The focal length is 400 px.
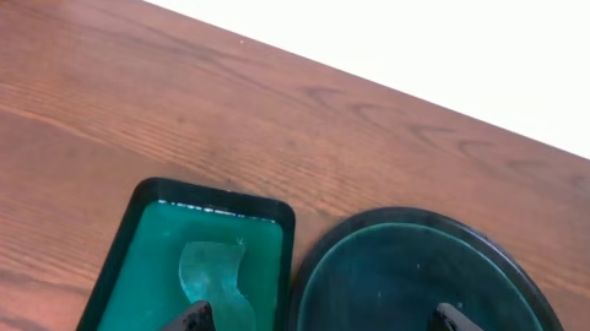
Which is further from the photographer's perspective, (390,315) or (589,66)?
(589,66)

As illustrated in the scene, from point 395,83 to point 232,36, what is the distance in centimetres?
33.0

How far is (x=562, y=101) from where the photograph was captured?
723mm

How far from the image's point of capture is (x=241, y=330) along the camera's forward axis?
1.365 feet

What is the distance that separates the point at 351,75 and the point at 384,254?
40.0cm

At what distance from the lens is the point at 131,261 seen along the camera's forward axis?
44.8 cm

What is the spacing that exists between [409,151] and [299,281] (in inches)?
12.83

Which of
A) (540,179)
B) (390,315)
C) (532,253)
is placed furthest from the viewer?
(540,179)

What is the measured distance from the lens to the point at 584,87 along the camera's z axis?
2.281 feet

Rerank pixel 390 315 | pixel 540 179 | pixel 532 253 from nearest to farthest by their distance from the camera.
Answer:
1. pixel 390 315
2. pixel 532 253
3. pixel 540 179

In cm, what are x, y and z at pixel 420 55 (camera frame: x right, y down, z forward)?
(23.3, -20.3, 73.2)

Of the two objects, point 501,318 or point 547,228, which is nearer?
point 501,318

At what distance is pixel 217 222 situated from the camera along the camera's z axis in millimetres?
504

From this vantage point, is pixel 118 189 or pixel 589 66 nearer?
pixel 118 189

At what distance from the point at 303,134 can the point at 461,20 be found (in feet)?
1.109

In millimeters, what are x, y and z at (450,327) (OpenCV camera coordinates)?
(31, 32, 76)

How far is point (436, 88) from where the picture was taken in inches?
30.34

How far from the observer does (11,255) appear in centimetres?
42.9

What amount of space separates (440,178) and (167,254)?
1.434 ft

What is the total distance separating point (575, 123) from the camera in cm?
74.6

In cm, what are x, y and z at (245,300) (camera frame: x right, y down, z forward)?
(-5.4, 15.0, 43.8)

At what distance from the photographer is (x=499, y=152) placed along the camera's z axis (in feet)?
2.391

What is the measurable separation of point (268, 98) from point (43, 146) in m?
0.330
